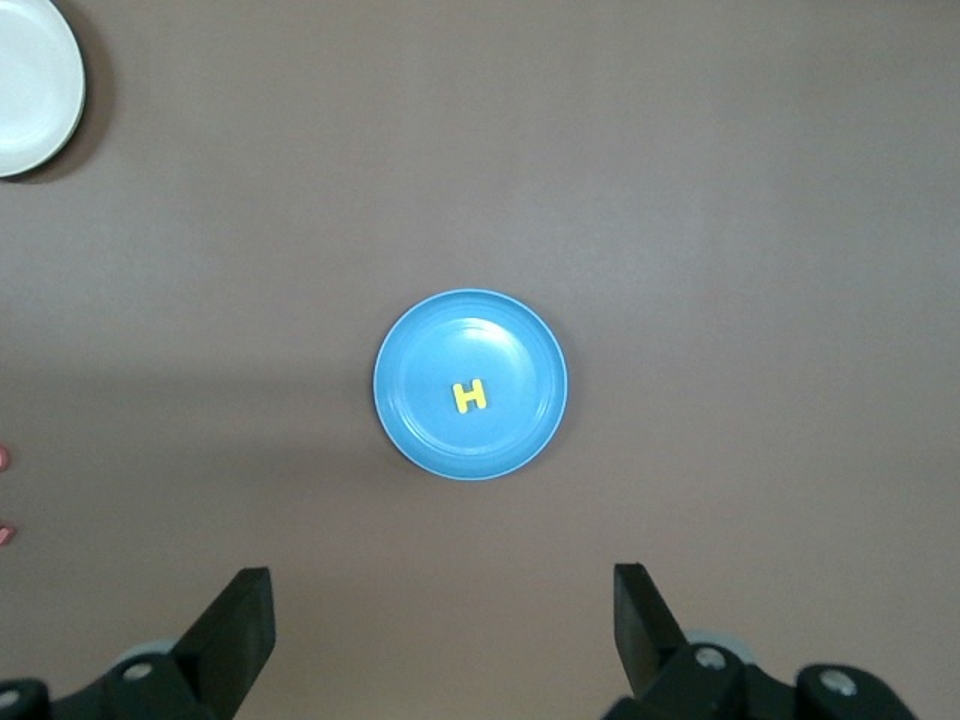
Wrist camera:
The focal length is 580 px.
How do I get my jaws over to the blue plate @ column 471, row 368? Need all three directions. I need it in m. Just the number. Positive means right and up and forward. [+0.003, +0.002, +0.447]
